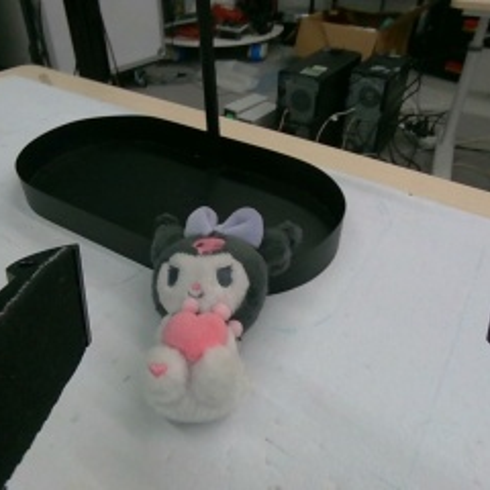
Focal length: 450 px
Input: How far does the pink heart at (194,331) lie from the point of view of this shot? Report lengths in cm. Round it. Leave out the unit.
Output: 21
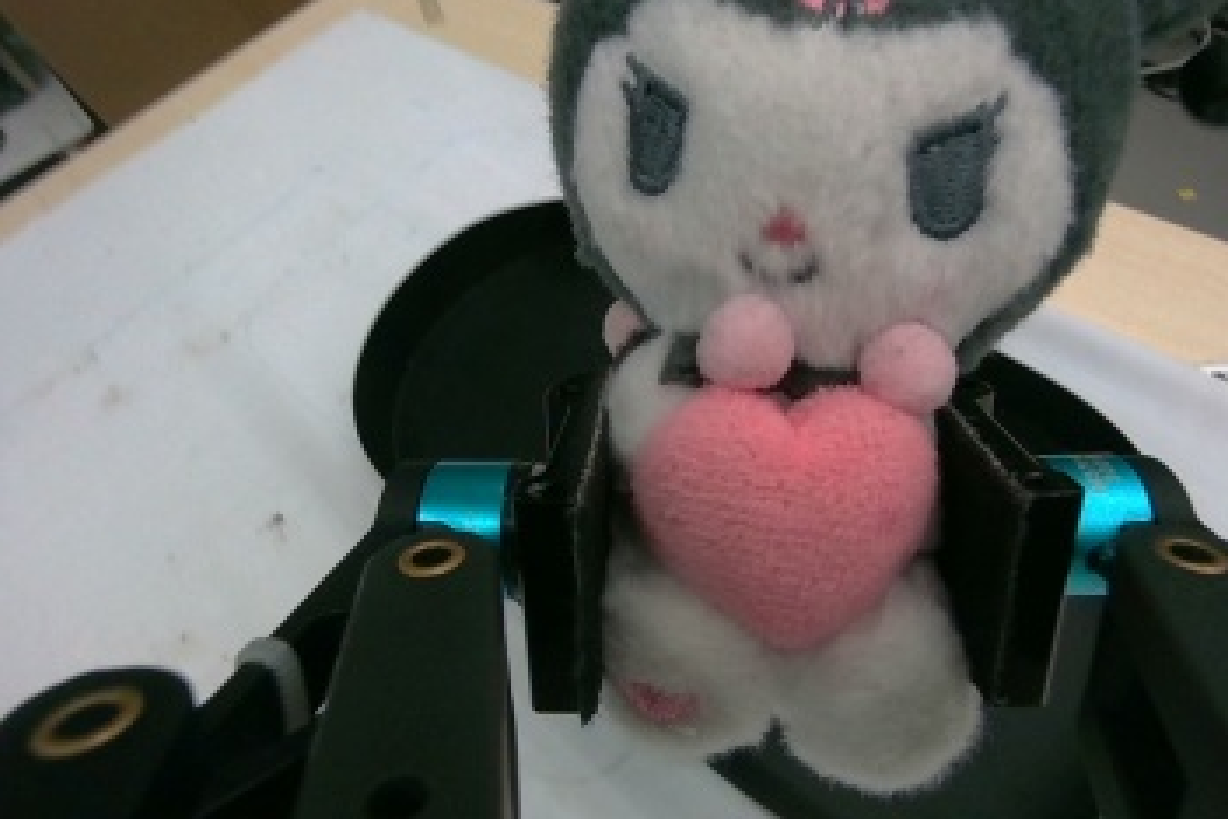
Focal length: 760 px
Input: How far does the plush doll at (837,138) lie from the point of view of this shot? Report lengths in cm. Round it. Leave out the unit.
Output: 7
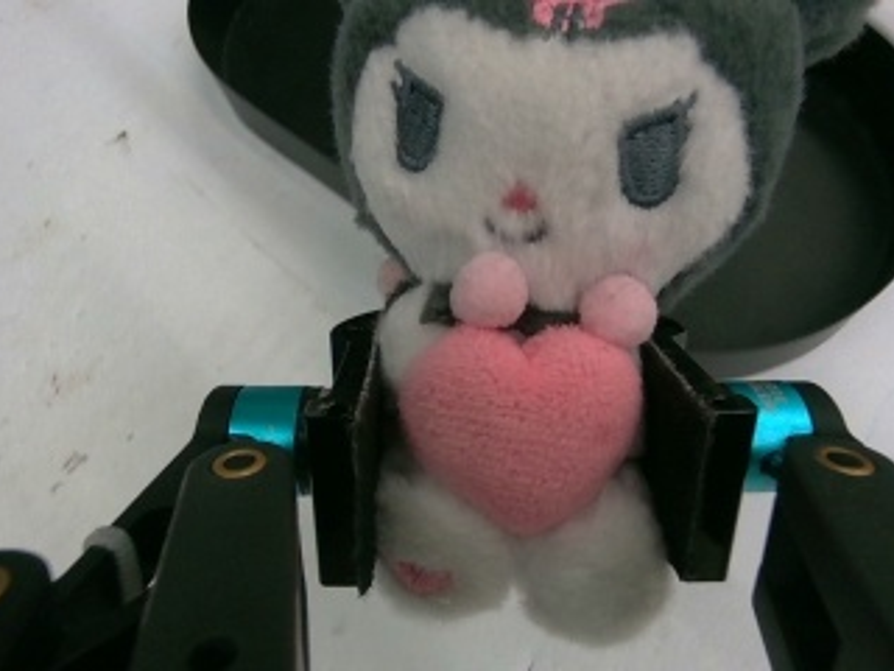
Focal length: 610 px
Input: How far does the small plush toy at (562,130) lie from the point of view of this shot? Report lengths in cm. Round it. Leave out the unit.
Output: 7
